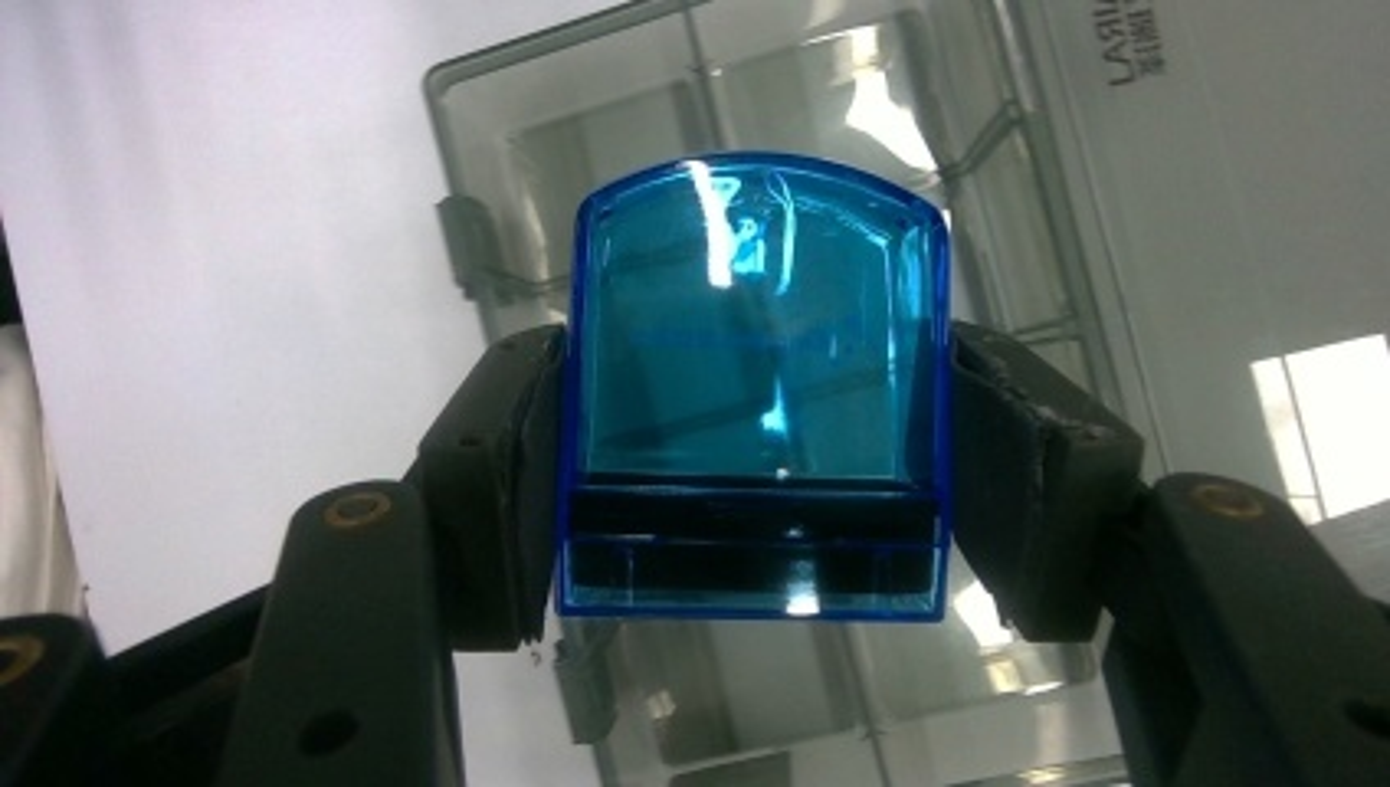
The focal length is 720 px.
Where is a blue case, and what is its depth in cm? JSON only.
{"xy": [755, 385], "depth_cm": 8.9}
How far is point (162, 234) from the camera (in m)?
0.226
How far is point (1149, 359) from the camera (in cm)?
18.3
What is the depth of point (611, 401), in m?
0.091
